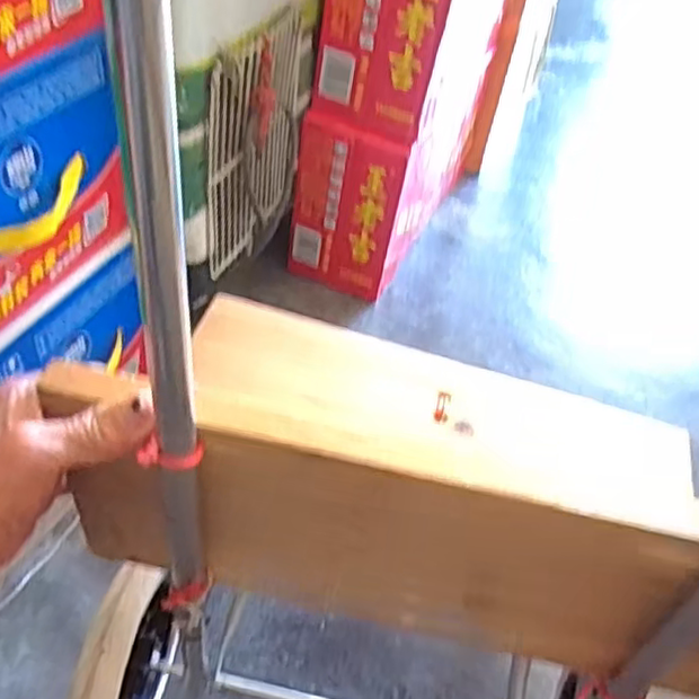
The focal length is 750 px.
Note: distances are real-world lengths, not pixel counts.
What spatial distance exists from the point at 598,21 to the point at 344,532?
5.628 ft

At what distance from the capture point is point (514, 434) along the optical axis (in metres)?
0.499

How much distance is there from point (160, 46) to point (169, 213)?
0.051 m

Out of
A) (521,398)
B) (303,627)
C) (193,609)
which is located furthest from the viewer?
(303,627)

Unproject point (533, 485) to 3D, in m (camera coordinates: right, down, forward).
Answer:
(0.118, 0.087, 0.476)

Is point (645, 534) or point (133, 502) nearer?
point (645, 534)

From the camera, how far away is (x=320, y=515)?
1.151 ft

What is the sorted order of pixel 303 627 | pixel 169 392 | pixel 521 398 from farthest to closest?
pixel 303 627 > pixel 521 398 > pixel 169 392

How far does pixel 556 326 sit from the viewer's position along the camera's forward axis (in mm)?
900

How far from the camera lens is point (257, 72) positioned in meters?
0.625

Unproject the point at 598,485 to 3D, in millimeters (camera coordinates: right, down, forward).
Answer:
(159, 87, 477)

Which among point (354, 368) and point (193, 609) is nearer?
point (193, 609)

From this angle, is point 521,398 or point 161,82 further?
point 521,398

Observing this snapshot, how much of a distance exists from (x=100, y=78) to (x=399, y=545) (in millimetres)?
381

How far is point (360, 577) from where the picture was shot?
1.249 feet

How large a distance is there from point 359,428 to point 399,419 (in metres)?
0.029

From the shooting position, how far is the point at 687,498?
18.79 inches

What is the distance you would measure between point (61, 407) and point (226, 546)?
0.388 feet

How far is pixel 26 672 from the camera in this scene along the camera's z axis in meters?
0.558

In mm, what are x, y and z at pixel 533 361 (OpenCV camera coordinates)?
(209, 13, 846)

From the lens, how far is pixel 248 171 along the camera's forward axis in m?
0.683

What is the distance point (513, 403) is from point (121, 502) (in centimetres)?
26.7

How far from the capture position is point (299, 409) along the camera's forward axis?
49.1cm
